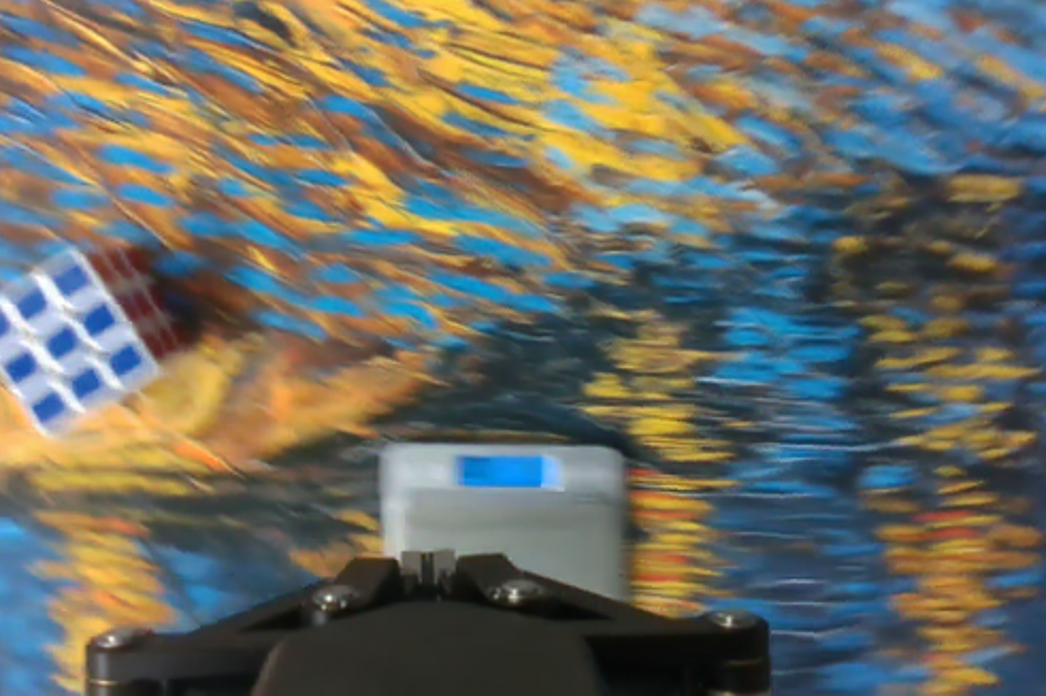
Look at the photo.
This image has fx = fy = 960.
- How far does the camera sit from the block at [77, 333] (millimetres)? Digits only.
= 380
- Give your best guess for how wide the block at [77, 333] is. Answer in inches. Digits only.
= 2.7
